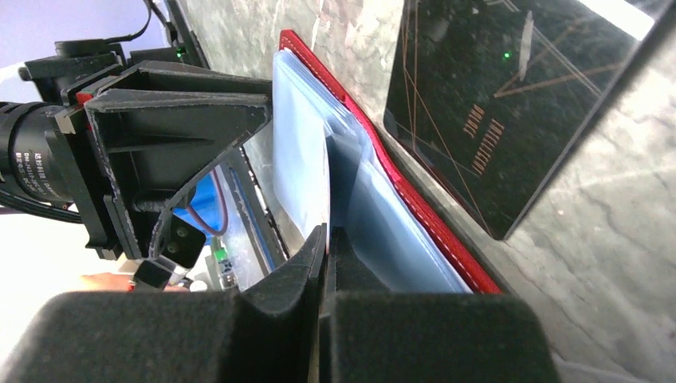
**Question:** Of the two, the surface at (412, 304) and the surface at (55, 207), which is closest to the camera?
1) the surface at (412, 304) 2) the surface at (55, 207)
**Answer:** 1

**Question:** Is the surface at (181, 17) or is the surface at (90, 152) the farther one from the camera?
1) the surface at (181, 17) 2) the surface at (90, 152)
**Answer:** 1

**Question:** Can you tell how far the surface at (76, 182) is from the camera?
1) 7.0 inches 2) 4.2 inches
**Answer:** 1

